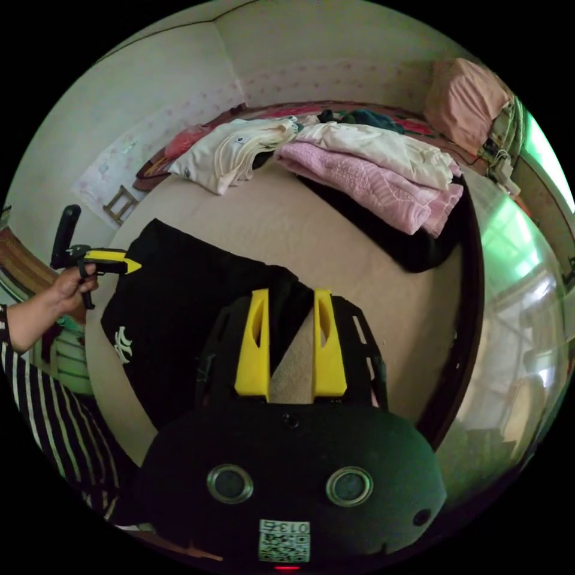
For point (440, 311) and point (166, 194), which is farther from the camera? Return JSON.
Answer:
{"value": "point (166, 194)"}
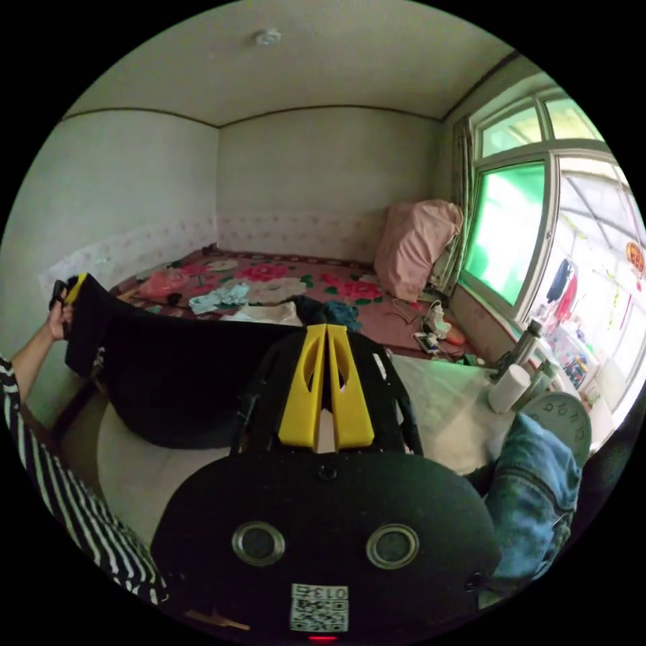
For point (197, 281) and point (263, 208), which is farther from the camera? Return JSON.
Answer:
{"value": "point (263, 208)"}
